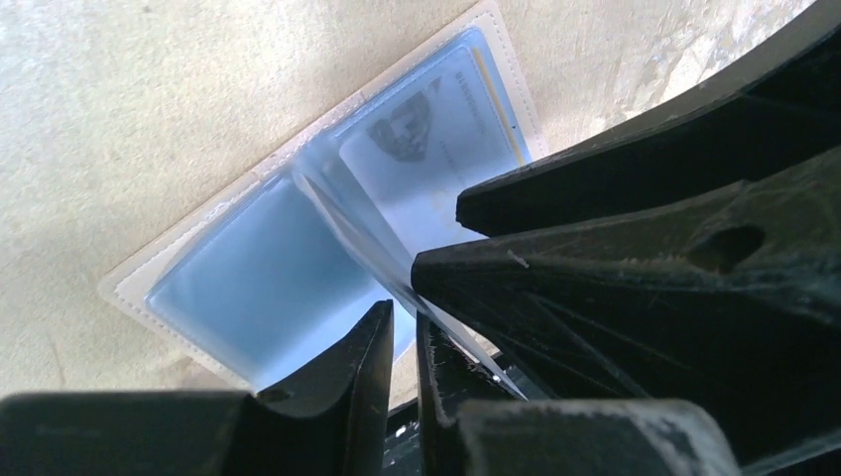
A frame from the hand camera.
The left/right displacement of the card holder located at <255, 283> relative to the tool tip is 5 cm left.
